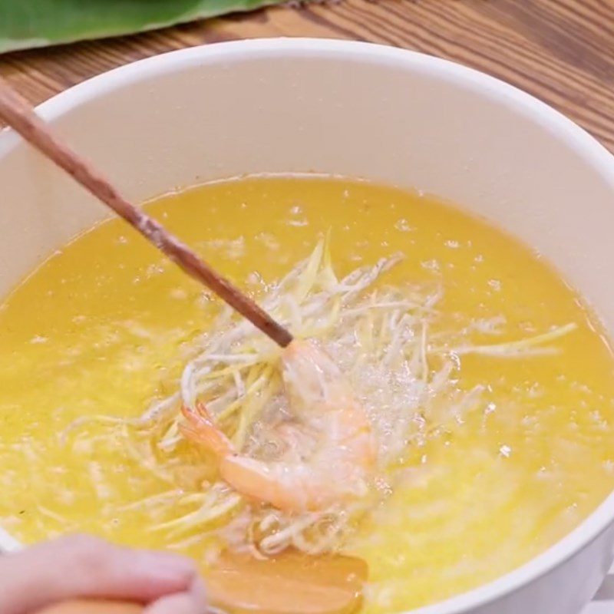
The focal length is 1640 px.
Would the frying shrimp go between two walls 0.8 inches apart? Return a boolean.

false

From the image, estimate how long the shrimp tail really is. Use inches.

0.9 inches

